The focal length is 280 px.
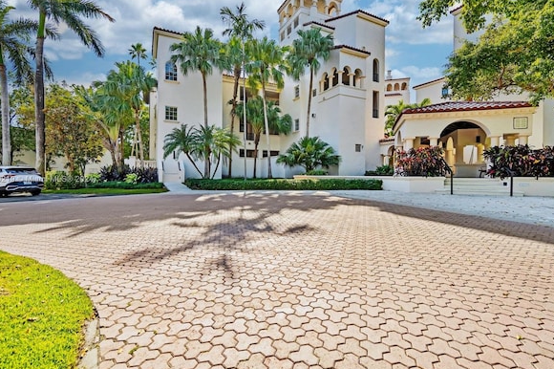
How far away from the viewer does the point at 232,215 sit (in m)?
8.81

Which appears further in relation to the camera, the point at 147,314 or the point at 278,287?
the point at 278,287

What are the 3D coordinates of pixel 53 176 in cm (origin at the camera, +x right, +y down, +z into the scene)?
(-1547, -58, 1945)

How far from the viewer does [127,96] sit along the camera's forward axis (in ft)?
74.5

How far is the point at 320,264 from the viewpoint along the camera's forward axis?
441 cm

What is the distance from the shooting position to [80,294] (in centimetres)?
329

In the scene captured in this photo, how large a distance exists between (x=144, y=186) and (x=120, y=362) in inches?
707

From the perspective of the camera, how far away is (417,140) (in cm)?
1935

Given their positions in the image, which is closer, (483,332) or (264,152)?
(483,332)

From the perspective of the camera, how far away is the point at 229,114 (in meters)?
26.6

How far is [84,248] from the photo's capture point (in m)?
5.34

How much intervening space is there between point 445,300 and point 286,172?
70.4 feet

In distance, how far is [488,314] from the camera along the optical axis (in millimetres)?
2928

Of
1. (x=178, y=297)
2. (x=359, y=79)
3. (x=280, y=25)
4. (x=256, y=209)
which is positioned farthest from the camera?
(x=280, y=25)

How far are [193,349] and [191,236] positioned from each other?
3.95 meters

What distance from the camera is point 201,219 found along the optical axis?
8.22 m

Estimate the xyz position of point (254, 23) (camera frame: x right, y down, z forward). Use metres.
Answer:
(-1.65, -11.91, 20.51)

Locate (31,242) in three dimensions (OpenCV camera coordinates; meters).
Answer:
(-5.10, 1.19, 5.84)

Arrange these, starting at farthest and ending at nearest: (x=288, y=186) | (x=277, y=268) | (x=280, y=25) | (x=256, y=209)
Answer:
(x=280, y=25) > (x=288, y=186) > (x=256, y=209) > (x=277, y=268)

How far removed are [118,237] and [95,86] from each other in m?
24.7

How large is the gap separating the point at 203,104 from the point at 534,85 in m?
22.1

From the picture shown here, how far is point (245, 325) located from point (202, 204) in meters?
9.24
